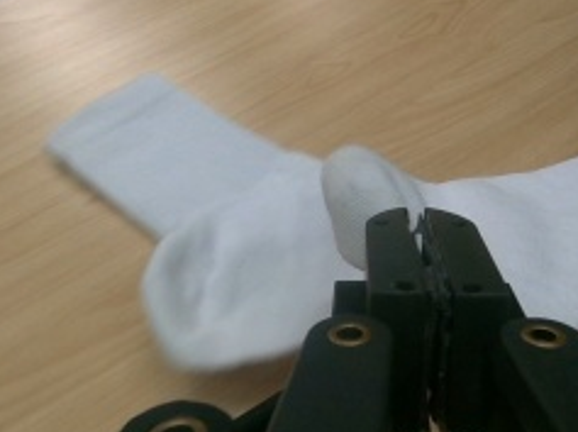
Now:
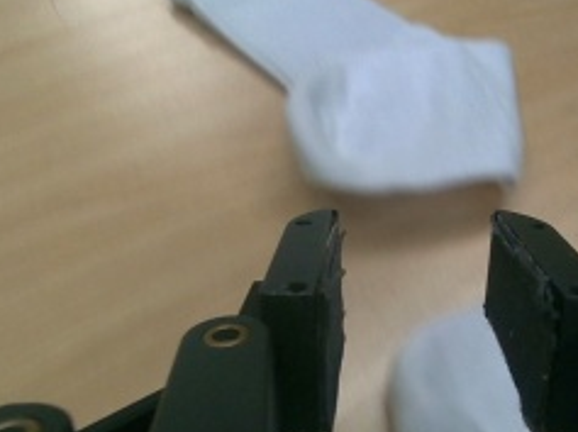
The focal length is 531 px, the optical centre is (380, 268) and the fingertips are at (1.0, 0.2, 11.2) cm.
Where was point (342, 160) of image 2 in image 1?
[200, 333]
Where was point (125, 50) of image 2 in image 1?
[4, 217]
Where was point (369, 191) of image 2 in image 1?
[222, 367]
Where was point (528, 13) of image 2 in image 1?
[407, 119]
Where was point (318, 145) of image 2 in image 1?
[172, 321]
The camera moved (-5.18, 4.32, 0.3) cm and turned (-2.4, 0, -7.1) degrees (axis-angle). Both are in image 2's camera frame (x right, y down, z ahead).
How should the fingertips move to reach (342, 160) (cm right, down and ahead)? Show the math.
Match in image 1: (200, 333)
Lens distortion: small
Corrected for the turn = (200, 333) rotated by (2.4, 0, 7.1) degrees = (195, 288)
Disparity in x = 195 - 342 = -147 px
Pixels from centre = 195 - 380 = -185 px
Depth = (focal length * move right - pixels from centre * move ahead) / disparity = (531 * (-5.18) - (-185) * 0.3) / (-147) = (-2750.58 - (-55.5)) / (-147) = -2695.08 / (-147) = 18.3 cm
Right of the camera = (x - centre x) * depth / focal length = (342 - 380) * 18.3 / 531 = -1.3 cm
Down from the camera = (y - centre y) * depth / focal length = (160 - 268) * 18.3 / 531 = -3.7 cm
From the fingertips = (right, down, depth) - fingertips = (-1.3, -3.7, 18.3) - (1.0, 0.2, 11.2) = (-2.3, -3.9, 7.1) cm
Would the fingertips close on that exact spot? no
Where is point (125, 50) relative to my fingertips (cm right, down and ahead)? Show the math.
Match in image 1: (4, 217)
Lens distortion: small
Corrected for the turn = (4, 217) rotated by (2.4, 0, 7.1) degrees = (12, 148)
Disparity in x = 12 - 125 = -113 px
Pixels from centre = 12 - 380 = -368 px
Depth = (focal length * move right - pixels from centre * move ahead) / disparity = (531 * (-5.18) - (-368) * 0.3) / (-113) = (-2750.58 - (-110.4)) / (-113) = -2640.18 / (-113) = 23.4 cm
Right of the camera ~ -11.4 cm
Down from the camera ~ -9.7 cm
From the fingertips = (right, down, depth) - fingertips = (-11.4, -9.7, 23.4) - (1.0, 0.2, 11.2) = (-12.4, -9.9, 12.2) cm
Would the fingertips close on that exact spot? no
